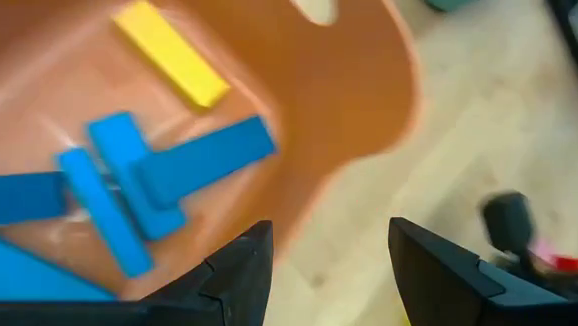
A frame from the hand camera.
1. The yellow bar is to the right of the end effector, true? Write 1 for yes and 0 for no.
0
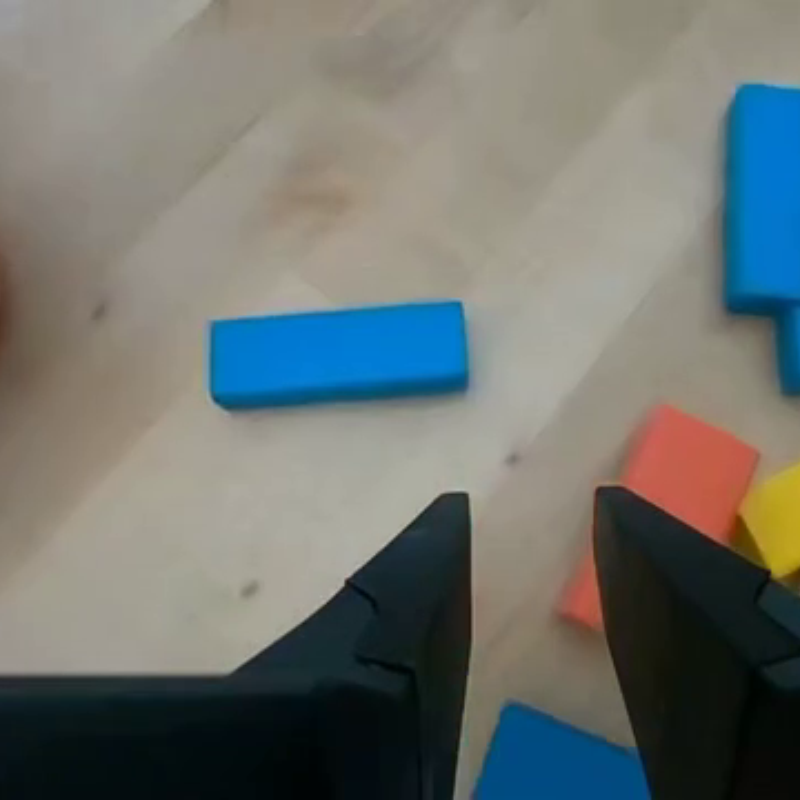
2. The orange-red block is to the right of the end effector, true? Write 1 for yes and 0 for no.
1
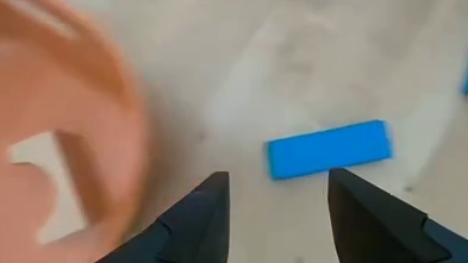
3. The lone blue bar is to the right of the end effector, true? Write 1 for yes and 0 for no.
1
